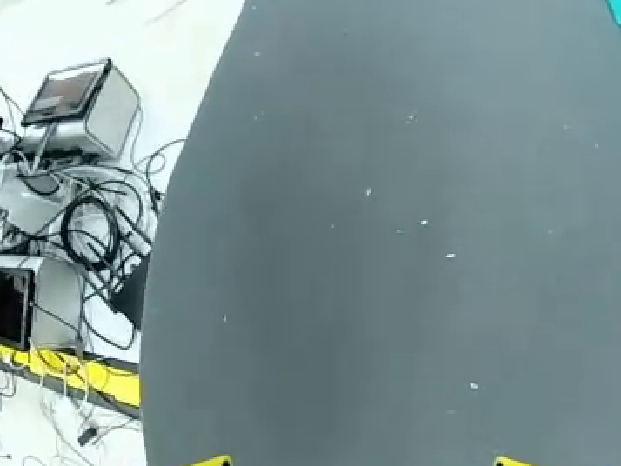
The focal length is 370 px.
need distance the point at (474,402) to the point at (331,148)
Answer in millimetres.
approx. 217 millimeters
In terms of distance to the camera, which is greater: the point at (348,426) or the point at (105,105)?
the point at (105,105)
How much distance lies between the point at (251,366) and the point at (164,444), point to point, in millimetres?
approx. 97 millimeters
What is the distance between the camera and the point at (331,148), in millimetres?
approx. 273 millimeters
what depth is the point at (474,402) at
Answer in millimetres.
approx. 226 millimeters
